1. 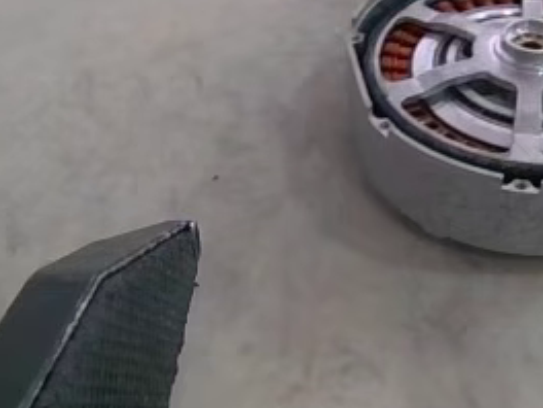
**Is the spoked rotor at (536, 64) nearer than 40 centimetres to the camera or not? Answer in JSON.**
{"value": true}

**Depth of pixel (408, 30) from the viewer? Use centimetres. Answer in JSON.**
{"value_cm": 20.7}

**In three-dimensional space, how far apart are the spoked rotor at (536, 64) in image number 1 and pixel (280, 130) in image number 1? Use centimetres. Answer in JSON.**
{"value_cm": 6.7}

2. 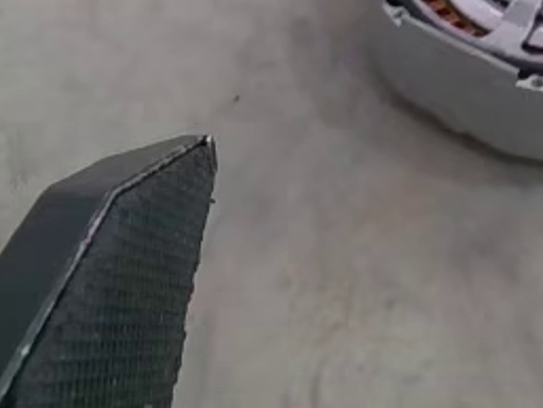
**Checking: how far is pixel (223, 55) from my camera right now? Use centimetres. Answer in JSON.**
{"value_cm": 20.2}

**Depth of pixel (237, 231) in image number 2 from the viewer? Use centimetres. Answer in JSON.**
{"value_cm": 17.0}

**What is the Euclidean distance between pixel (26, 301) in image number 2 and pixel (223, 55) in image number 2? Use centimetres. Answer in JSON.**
{"value_cm": 14.0}

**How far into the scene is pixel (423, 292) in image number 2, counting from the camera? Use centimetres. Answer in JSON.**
{"value_cm": 15.6}

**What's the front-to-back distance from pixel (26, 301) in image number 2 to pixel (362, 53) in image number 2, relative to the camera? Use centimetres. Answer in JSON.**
{"value_cm": 12.9}

